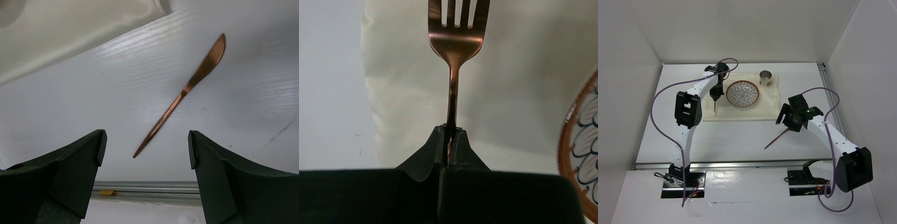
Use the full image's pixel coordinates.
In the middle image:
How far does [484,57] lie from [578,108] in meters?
0.07

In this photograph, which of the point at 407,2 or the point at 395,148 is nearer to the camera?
the point at 407,2

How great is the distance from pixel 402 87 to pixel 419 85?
1.5 centimetres

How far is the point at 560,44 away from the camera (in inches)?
4.88

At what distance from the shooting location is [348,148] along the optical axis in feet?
0.80

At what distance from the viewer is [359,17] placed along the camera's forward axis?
0.15 metres

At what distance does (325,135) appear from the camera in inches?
9.54

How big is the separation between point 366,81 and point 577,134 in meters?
0.16

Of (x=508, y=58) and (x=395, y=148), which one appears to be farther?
(x=395, y=148)

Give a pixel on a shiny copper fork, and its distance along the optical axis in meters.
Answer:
[459, 27], 0.109 meters

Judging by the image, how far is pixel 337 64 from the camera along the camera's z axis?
0.18 metres

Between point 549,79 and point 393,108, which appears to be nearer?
point 549,79

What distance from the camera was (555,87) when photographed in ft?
0.46

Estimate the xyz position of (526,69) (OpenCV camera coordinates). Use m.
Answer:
(0.052, -0.028, 0.138)

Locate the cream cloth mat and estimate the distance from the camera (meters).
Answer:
(518, 58), 0.136 meters

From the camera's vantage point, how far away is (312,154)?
0.885 feet

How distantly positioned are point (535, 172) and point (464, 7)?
15.0 centimetres

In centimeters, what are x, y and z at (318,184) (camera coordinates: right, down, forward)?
(-2.0, 1.1, 3.4)

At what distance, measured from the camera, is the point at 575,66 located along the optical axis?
0.13 meters
